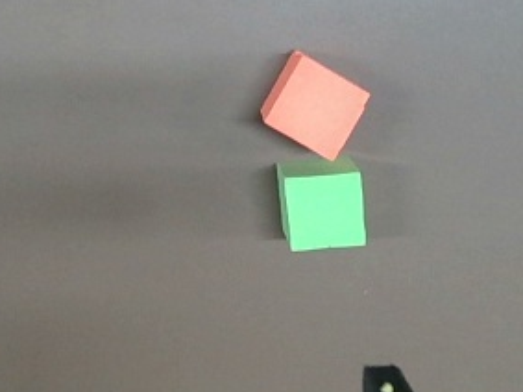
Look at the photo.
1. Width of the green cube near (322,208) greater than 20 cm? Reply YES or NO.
NO
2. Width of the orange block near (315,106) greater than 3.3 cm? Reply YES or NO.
YES
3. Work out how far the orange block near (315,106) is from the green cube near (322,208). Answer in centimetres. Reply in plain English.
My estimate is 7.9 cm.
